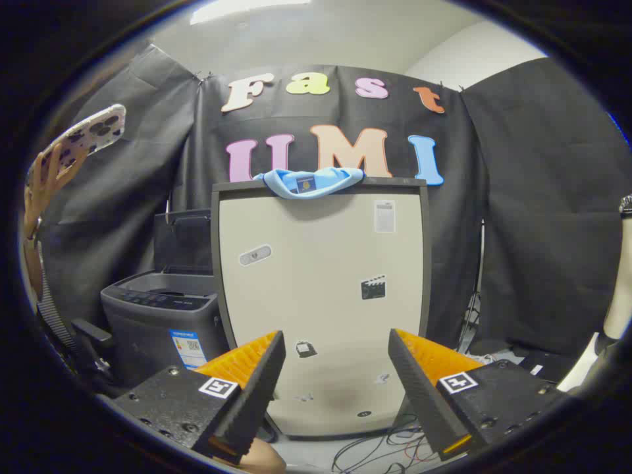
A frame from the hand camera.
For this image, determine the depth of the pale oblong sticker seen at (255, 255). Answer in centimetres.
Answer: 30.5
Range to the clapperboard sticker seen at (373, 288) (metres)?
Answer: 0.324
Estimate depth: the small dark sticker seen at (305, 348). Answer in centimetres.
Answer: 30.6
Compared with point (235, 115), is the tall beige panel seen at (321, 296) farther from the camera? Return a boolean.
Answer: false
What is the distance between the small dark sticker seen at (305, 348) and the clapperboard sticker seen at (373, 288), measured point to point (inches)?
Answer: 6.3
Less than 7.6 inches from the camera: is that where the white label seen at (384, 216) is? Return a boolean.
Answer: false
